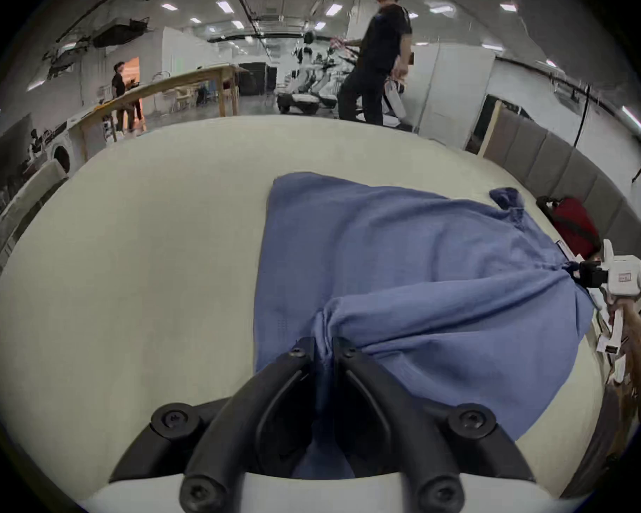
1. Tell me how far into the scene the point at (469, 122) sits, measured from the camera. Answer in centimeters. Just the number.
163.1
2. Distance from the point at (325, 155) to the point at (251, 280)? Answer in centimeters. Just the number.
28.2
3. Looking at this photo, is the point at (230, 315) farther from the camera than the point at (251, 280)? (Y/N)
N.
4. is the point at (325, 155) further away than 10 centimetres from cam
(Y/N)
Y.
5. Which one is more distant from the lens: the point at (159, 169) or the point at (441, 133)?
point at (441, 133)
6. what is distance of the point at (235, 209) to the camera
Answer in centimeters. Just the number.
19.6
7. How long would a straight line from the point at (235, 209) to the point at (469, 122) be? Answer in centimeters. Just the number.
289.0
